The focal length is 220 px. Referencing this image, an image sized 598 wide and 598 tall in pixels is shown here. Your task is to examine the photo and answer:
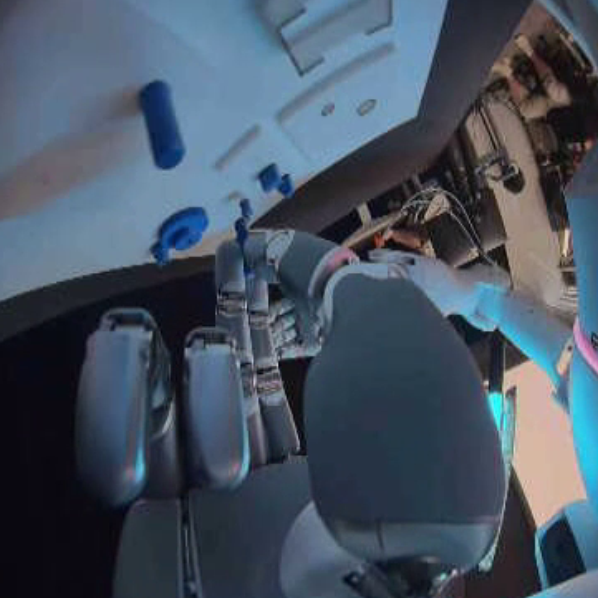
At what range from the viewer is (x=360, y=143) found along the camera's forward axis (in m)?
0.28

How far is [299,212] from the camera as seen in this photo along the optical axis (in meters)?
0.47

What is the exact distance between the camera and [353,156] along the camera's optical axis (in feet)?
1.07

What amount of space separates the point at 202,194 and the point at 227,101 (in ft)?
0.33

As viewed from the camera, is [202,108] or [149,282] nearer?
[202,108]

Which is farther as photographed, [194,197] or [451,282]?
[451,282]

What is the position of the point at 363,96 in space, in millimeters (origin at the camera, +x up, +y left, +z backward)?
(161, -62, -184)

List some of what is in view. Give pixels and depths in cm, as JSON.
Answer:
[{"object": "short blue cylinder", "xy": [161, 120], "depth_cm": 8.2}]

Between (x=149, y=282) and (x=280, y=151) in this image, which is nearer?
(x=280, y=151)

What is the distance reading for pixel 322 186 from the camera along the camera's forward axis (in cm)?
39.0

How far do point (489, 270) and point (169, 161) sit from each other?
607 millimetres

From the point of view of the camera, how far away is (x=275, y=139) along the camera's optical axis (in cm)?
19.8

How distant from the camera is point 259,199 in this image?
30.0cm

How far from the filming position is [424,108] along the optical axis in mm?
252

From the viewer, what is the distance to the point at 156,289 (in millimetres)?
361

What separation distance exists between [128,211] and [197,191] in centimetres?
7.1

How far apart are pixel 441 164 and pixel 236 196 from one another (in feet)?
2.12

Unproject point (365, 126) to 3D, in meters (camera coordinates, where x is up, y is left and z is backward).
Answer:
(0.175, -0.081, -0.244)
